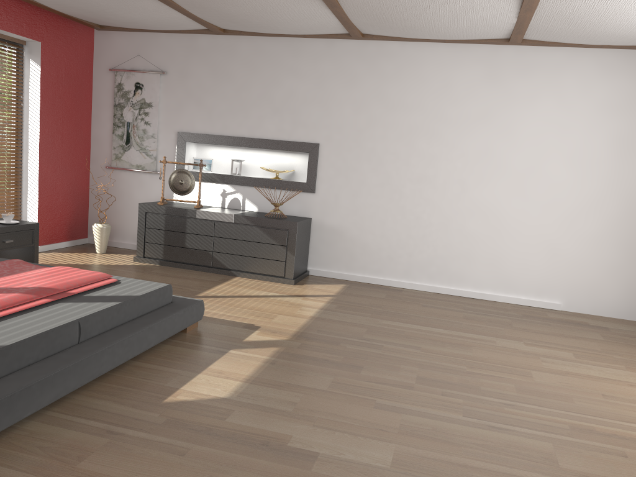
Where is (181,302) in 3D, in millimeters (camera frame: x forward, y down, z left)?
(3643, 425, 902)

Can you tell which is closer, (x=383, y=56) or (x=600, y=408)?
(x=600, y=408)

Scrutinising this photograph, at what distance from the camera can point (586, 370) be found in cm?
360

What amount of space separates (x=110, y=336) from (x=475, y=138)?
3796 mm

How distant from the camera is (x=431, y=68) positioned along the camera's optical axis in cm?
528

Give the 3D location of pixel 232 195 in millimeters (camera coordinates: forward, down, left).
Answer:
(5943, -459, 921)

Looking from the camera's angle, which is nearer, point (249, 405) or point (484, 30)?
point (249, 405)

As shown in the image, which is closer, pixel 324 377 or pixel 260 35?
pixel 324 377

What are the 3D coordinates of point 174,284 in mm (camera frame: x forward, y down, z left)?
(4890, 405, 1277)

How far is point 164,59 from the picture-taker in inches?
235

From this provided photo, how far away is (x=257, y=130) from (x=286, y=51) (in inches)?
33.5

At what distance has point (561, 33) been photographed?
4.29 m

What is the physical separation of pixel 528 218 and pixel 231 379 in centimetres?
347

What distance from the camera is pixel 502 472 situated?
226 cm

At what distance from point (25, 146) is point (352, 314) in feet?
12.4

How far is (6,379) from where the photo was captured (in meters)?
2.28

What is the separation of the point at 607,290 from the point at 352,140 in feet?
9.18

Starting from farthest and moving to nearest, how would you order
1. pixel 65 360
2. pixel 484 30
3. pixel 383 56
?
pixel 383 56 > pixel 484 30 > pixel 65 360

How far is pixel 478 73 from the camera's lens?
5.18 meters

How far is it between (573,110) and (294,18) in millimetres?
2640

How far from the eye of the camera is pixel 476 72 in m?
5.18

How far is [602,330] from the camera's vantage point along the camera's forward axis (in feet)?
15.2

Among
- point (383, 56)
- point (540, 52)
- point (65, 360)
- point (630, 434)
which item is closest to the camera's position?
point (65, 360)
